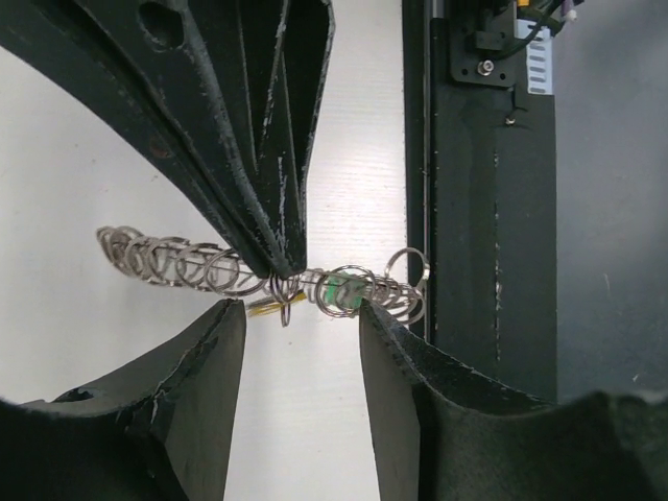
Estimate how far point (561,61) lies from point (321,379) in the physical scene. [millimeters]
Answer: 388 mm
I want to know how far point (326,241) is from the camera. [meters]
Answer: 0.388 m
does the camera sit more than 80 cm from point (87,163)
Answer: nope
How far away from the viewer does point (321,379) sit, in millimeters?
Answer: 383 mm
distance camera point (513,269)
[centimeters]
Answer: 43.7 cm
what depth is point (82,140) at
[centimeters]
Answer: 33.7 cm
